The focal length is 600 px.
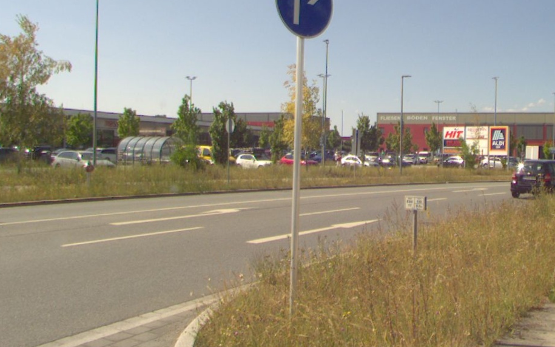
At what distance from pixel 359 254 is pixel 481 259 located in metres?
1.93

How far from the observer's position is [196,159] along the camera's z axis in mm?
31157

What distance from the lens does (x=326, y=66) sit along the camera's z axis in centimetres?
4881

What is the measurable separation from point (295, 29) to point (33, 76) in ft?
73.9

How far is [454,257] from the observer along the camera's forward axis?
26.8 feet

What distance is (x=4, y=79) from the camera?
24905mm

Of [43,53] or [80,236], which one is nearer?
[80,236]

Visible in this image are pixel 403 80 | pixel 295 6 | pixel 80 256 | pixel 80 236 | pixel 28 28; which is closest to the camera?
pixel 295 6

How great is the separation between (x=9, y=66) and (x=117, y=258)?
62.6 feet

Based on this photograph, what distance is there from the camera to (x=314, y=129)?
38.4m

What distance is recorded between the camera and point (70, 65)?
85.6ft

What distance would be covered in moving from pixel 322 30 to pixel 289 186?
21.3 m

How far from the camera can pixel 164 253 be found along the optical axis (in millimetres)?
9254

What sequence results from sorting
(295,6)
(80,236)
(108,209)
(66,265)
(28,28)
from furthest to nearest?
(28,28) > (108,209) > (80,236) > (66,265) > (295,6)

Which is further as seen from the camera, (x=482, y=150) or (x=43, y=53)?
(x=482, y=150)

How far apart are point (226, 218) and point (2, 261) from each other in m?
5.84

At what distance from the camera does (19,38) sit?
81.7 feet

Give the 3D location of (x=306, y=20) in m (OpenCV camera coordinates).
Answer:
(0.25, -1.23, 4.95)

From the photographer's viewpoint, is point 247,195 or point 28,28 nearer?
point 247,195

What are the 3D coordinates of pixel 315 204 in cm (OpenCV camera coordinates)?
(116, 88, 1763)

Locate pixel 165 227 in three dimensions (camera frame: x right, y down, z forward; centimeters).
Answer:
(-211, 100, 1194)

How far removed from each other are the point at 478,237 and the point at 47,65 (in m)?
21.0

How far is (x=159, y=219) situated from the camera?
13314mm
